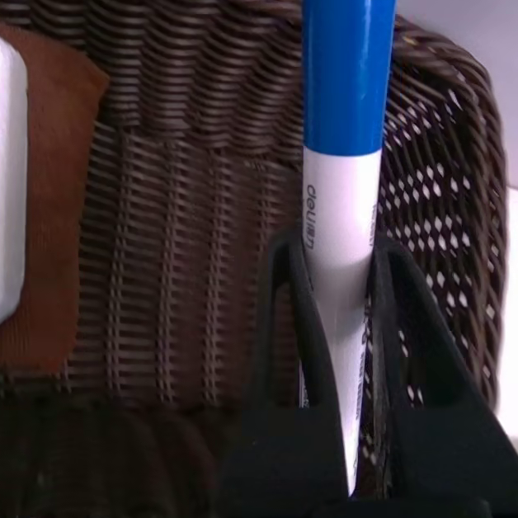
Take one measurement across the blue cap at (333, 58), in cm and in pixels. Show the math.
Real span ≈ 1.6 cm
Edges: (303, 58), (389, 58)
Span in pixels = 389 - 303 = 86 px
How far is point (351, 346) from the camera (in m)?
0.13
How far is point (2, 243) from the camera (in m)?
0.16
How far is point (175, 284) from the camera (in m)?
0.25
